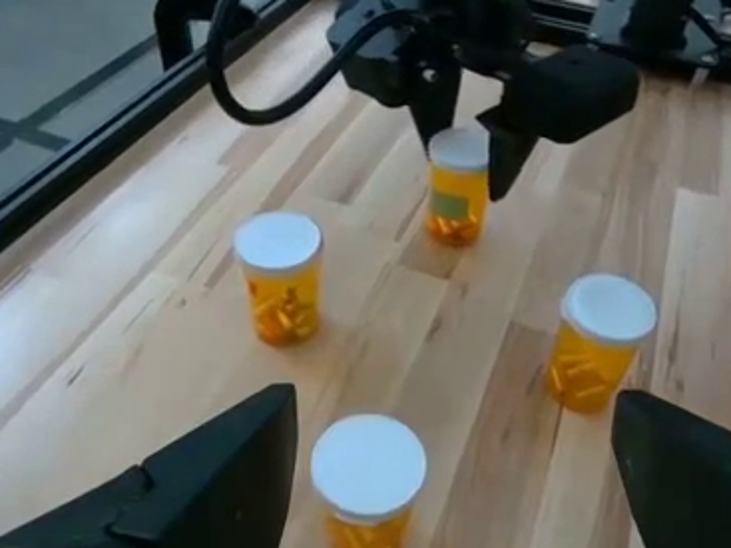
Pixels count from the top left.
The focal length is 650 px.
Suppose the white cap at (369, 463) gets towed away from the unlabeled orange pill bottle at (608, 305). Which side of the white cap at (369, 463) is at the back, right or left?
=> Right
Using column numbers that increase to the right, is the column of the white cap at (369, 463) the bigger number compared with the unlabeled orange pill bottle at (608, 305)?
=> No
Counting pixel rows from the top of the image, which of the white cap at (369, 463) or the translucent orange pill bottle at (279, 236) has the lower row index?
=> The translucent orange pill bottle
